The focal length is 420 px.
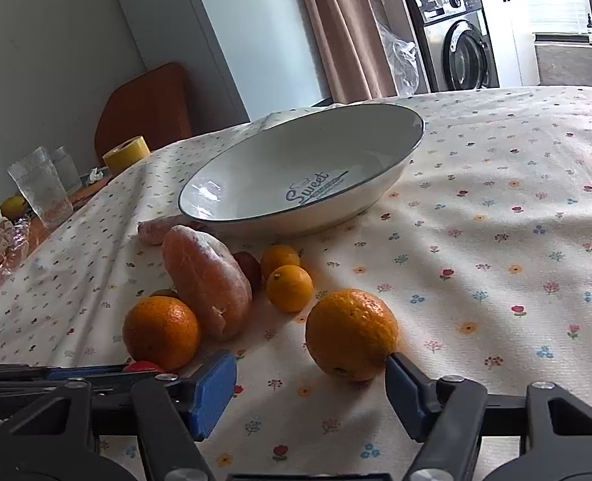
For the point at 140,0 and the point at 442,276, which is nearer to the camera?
the point at 442,276

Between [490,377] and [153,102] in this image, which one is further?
[153,102]

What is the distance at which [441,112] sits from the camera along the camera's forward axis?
0.421 metres

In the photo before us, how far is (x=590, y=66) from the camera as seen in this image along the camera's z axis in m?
1.909

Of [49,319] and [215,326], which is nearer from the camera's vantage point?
[215,326]

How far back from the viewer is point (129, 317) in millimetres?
211

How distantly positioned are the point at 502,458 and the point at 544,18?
289.5 cm

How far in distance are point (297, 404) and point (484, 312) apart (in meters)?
0.095

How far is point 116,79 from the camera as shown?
1.357 meters

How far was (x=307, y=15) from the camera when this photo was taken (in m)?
1.180

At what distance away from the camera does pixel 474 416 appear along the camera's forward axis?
73 millimetres

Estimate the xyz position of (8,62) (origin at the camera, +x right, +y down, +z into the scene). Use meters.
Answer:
(-0.988, -0.618, 1.084)

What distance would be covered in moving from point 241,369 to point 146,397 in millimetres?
126

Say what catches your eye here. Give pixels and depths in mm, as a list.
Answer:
- orange (352, 335): 158 mm

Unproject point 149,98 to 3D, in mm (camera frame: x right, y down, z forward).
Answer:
(-475, -463, 1241)

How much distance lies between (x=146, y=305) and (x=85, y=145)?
137.4cm

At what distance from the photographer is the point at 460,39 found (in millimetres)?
1638

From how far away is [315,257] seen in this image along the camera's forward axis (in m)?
0.262
